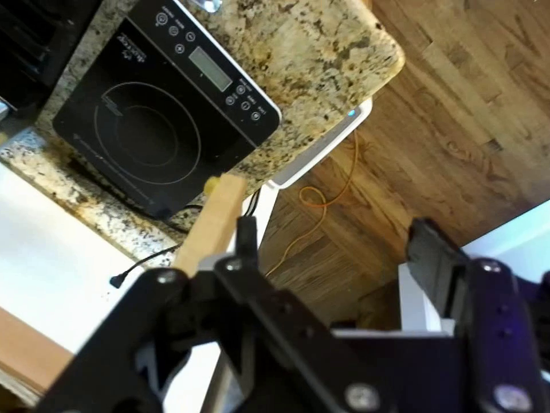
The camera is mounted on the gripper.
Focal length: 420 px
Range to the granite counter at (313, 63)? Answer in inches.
27.4 inches
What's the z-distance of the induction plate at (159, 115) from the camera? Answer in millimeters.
729 millimeters
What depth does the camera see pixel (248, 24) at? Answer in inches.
26.6 inches
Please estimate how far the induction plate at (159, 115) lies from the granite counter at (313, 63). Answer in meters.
0.278 meters
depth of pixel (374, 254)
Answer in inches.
85.1 inches
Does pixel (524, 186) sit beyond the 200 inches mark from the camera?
No
